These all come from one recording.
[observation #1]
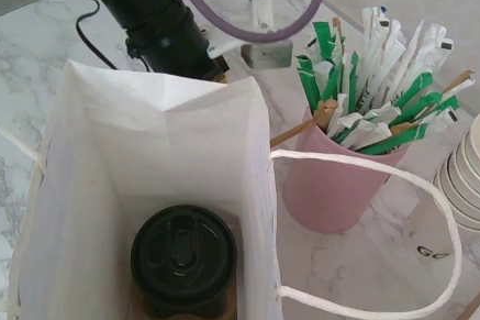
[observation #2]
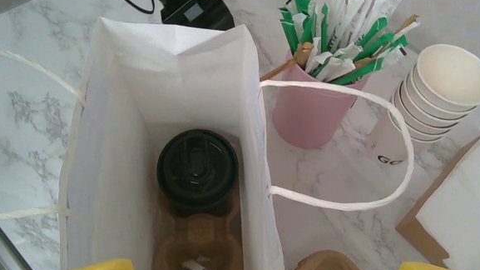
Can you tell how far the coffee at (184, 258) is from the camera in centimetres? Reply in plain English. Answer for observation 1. The depth of the coffee at (184, 258) is 35.1 cm.
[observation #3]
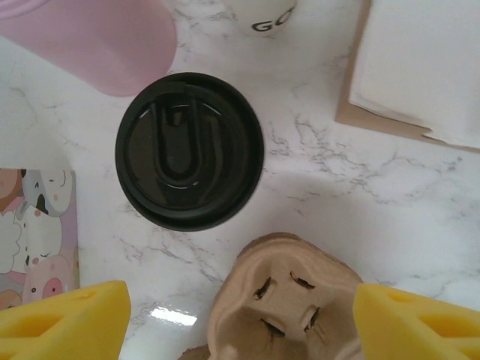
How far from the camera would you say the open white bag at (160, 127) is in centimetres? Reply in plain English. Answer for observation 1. The distance from the camera to the open white bag at (160, 127) is 29.2 cm.
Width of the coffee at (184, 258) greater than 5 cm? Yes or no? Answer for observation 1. yes
